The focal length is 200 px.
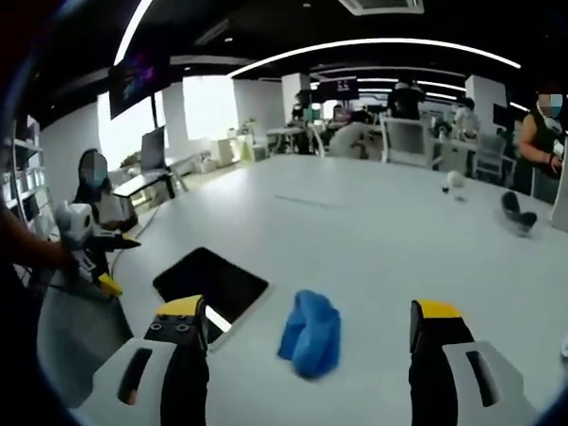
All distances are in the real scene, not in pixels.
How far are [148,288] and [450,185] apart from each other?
1.050m

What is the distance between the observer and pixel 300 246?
423 mm

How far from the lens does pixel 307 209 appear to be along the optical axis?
1.880 ft

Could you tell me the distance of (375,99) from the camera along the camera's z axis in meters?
5.147

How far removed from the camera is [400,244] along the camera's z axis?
37.6 cm

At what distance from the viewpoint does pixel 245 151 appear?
4058 millimetres

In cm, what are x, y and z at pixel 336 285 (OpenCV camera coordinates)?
(8.8, 12.3, 31.4)

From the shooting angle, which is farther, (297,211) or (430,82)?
(430,82)

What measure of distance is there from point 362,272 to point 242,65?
5.980m

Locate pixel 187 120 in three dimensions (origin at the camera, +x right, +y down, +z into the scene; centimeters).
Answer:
(-257.5, -241.8, 439.8)

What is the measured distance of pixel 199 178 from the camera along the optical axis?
13.705ft

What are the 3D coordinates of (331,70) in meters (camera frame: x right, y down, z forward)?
(1.371, -4.481, 4.931)

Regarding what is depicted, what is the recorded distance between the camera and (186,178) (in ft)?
14.392

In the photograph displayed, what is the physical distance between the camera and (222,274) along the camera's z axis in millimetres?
363

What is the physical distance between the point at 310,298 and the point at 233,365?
148 mm

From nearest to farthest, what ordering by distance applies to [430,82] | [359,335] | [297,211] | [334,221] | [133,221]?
[359,335]
[334,221]
[297,211]
[133,221]
[430,82]

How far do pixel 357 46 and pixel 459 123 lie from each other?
298.7cm

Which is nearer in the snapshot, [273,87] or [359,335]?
[359,335]

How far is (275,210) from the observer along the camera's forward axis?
1.943 feet

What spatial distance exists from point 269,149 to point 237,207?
11.270ft

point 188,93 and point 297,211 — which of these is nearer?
point 297,211

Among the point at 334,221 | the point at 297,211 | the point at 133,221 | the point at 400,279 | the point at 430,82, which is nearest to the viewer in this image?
the point at 400,279

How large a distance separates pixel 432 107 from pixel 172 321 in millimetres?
6805
